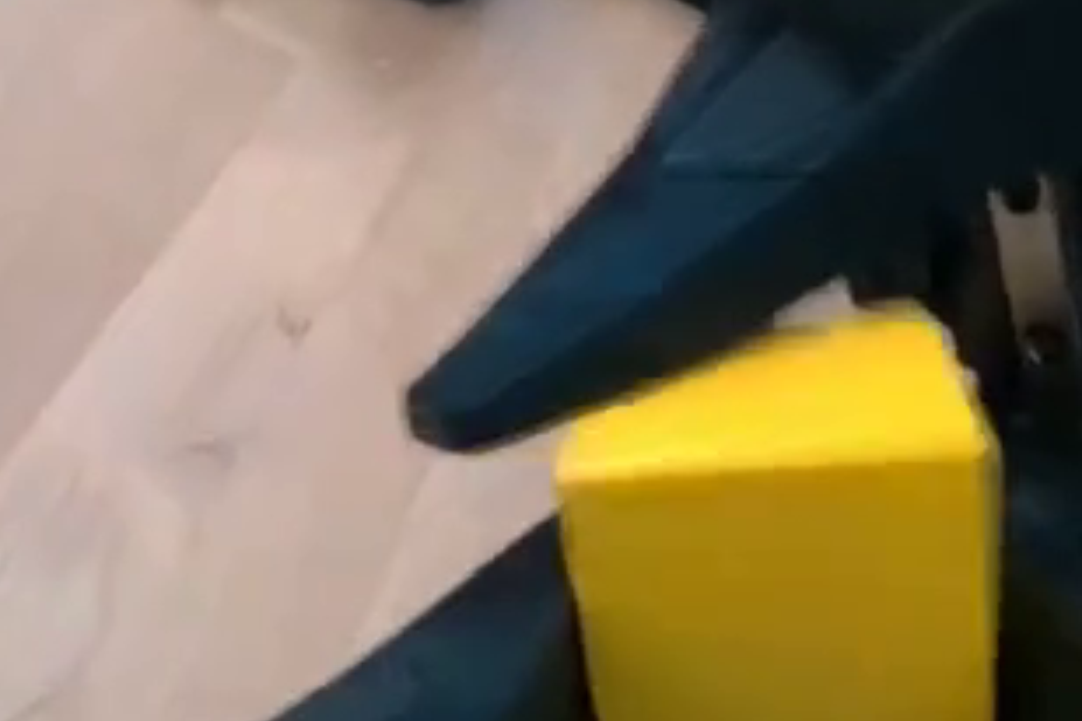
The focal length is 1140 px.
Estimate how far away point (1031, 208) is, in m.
0.135
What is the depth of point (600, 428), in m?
0.087
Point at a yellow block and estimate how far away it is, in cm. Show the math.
Position in the image: (782, 484)
Opposite edges: (577, 589), (997, 539)
Apparent size = sqrt((997 - 577)**2 + (589 - 539)**2) = 423 px
Real size ~ 3.0 cm
Distance = focal length * real size / apparent size = 1140 * 3.0 / 423 = 8.1 cm
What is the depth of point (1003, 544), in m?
0.094
